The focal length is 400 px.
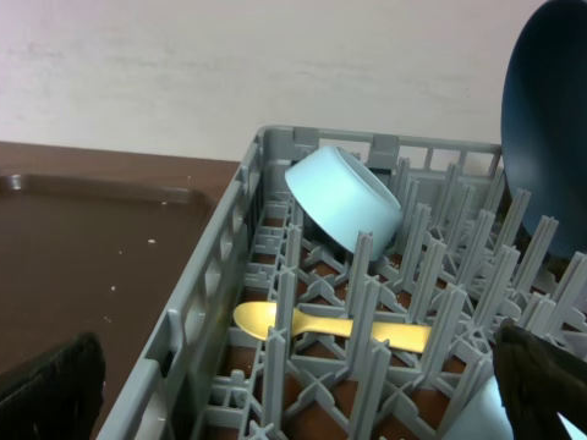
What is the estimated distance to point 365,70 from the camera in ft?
1.785

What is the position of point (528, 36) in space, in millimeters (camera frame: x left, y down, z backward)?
(-204, -160, -341)

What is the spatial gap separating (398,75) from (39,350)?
1.680 ft

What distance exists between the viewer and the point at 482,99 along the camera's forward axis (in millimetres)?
553

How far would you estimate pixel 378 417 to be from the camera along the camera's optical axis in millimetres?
251

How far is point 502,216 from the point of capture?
456mm

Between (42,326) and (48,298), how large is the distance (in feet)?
0.111

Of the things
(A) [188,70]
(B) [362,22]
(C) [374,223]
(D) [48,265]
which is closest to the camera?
(C) [374,223]

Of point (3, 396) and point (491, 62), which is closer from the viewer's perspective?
point (3, 396)

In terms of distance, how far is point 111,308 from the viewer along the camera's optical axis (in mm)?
329

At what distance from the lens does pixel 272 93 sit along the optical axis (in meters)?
0.568

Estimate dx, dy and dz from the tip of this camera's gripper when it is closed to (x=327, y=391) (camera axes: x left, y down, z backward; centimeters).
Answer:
(-2.3, 7.7, -16.3)

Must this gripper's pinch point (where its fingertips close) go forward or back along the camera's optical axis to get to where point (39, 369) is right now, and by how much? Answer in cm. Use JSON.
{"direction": "back", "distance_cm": 2.2}

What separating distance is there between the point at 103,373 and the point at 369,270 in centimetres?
32.1

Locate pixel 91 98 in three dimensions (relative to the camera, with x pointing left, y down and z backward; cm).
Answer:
(30.5, -18.3, -59.1)

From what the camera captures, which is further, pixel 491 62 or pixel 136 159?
pixel 136 159

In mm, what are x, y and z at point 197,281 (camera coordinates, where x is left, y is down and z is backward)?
(55, 36, -229)

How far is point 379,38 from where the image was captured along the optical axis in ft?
1.719

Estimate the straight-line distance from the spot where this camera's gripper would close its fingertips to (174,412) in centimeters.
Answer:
14.5

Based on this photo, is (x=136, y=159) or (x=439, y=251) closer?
(x=439, y=251)

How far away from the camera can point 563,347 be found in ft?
1.026

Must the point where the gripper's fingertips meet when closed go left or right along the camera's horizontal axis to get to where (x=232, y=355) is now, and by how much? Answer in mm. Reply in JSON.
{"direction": "left", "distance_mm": 44}

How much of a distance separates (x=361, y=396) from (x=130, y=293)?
0.728 feet

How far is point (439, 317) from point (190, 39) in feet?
1.578

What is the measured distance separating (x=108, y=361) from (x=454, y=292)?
0.243 metres

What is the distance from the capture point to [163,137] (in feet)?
2.016

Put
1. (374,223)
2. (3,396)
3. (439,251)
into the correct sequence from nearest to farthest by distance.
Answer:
(3,396), (439,251), (374,223)
